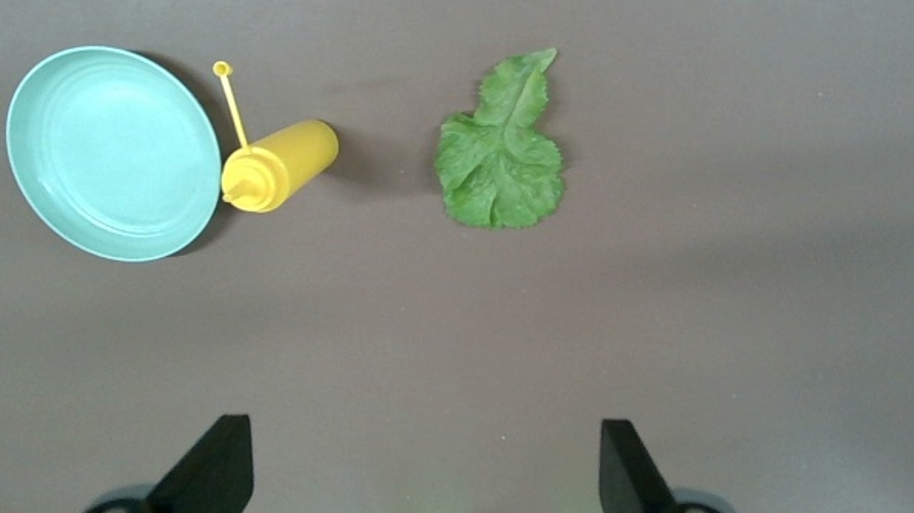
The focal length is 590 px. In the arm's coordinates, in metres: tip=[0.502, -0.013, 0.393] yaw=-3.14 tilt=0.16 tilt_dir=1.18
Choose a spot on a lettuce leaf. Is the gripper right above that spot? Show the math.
Lettuce leaf: at (502, 153)
Spot straight below the gripper: (480, 171)
Error right in the picture ≈ 0.019 m
Error up in the picture ≈ 0.017 m
Picture right, in the arm's axes = (cos(yaw), sin(yaw)) = (cos(-3.14), sin(-3.14)) = (-1.000, -0.002)
Picture up, in the arm's axes = (-sin(yaw), cos(yaw)) = (0.002, -1.000)
Move = error right · picture right + error up · picture up = 0.019 · (-1.000, -0.002) + 0.017 · (0.002, -1.000) = (-0.019, -0.017) m
New position = tip + move = (0.502, -0.013) + (-0.019, -0.017) = (0.483, -0.030) m
Distance to move = √((-0.019)² + (-0.017)²) = 0.025 m
Lined up (within 0.02 m)? 0.025 ≥ 0.02, so no
